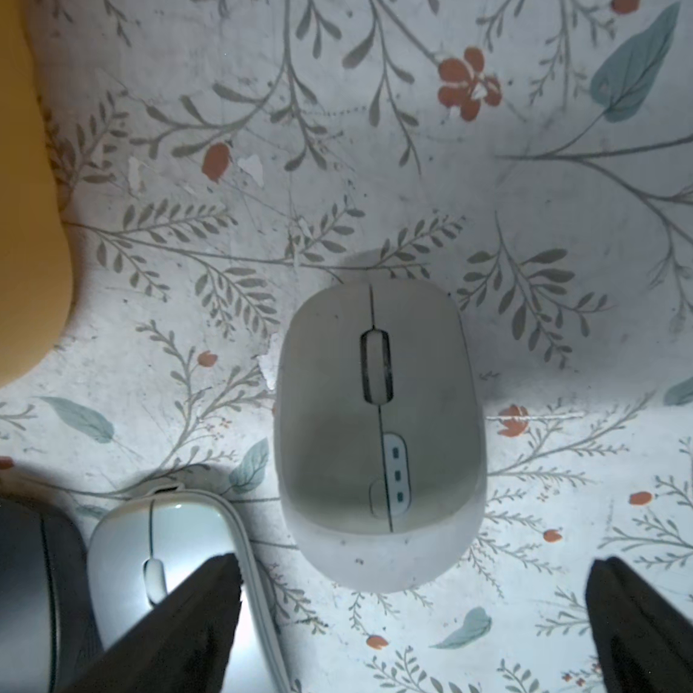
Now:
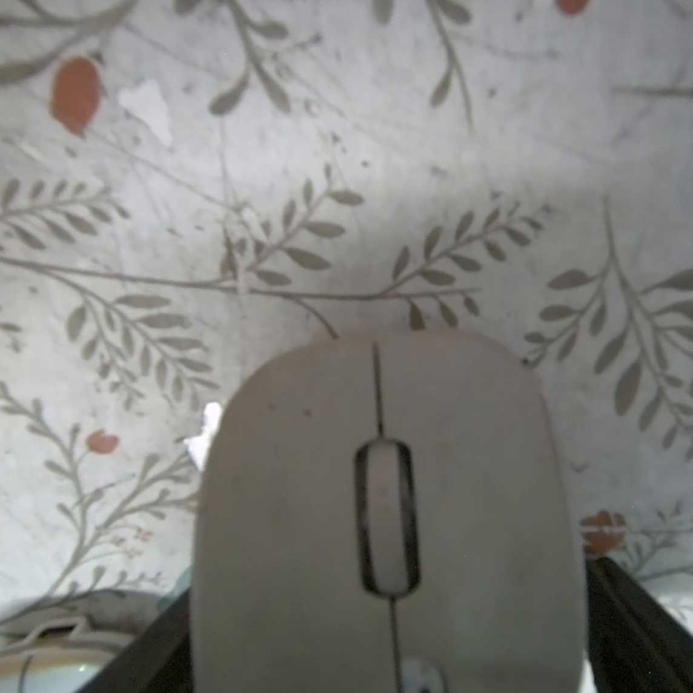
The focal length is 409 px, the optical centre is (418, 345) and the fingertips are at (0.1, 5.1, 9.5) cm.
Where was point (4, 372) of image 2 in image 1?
[155, 314]
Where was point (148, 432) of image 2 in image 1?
[235, 352]
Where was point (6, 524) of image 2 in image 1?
[141, 415]
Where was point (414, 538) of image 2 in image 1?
[390, 376]
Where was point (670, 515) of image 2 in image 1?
[555, 407]
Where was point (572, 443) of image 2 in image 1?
[489, 358]
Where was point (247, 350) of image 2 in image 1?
[297, 300]
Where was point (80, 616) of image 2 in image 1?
[179, 482]
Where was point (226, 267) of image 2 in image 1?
[288, 251]
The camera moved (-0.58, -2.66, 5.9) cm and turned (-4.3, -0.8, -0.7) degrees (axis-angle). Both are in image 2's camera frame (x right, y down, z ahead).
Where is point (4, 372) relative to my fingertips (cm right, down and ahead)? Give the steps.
Match in image 1: (155, 314)
Lens distortion: small
Corrected for the turn = (155, 314) rotated by (4.3, 0.8, 0.7) degrees = (161, 280)
Disparity in x = 161 − 4 = 157 px
Pixels from centre = 161 − 418 = -257 px
Depth = (focal length × move right − pixels from centre × move ahead) / disparity = (409 × (-0.58) − (-257) × 5.9) / 157 = (-237.22 − (-1516.3)) / 157 = 1279.08 / 157 = 8.1 cm
Right of the camera = (x − centre x) × depth / focal length = (4 − 418) × 8.1 / 409 = -8.2 cm
Down from the camera = (y − centre y) × depth / focal length = (372 − 345) × 8.1 / 409 = 0.5 cm
Offset = (right, down, depth) − fingertips = (-8.2, 0.5, 8.1) − (0.1, 5.1, 9.5) = (-8.3, -4.6, -1.4) cm
Would the fingertips close on that exact spot? no
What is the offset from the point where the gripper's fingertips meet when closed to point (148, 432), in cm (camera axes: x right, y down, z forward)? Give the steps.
Match in image 1: (235, 352)
Lens distortion: small
Corrected for the turn = (235, 352) rotated by (4.3, 0.8, 0.7) degrees = (242, 319)
Disparity in y = 319 − 432 = -113 px
Pixels from centre = 319 − 345 = -26 px
Depth = (focal length × move down − pixels from centre × move ahead) / disparity = (409 × (-2.66) − (-26) × 5.9) / (-113) = (-1087.94 − (-153.4)) / (-113) = -934.54 / (-113) = 8.3 cm
Right of the camera ≈ -5.5 cm
Down from the camera ≈ 1.6 cm
Offset = (right, down, depth) − fingertips = (-5.5, 1.6, 8.3) − (0.1, 5.1, 9.5) = (-5.6, -3.5, -1.2) cm
Would the fingertips close on that exact spot? no
